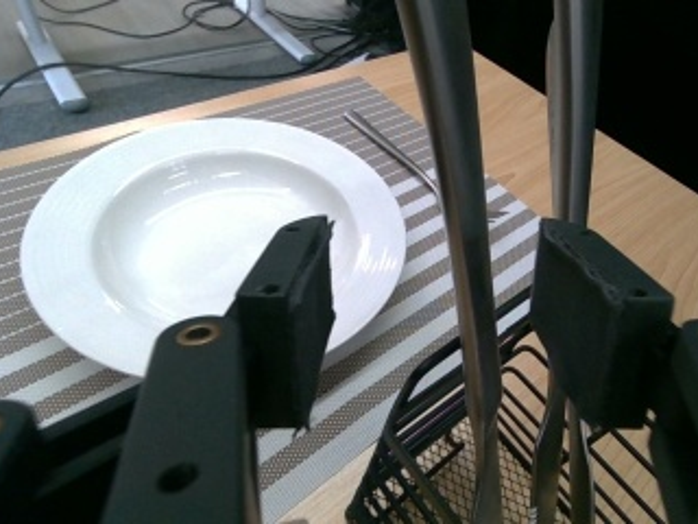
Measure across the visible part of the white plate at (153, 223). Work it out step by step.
Real size ≈ 20.4 cm
Opposite edges: (23, 266), (399, 218)
Size in the image = √((399 − 23)² + (266 − 218)²) = 379 px
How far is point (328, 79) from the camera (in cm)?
47.6
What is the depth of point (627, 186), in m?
0.44
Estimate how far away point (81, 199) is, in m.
0.28
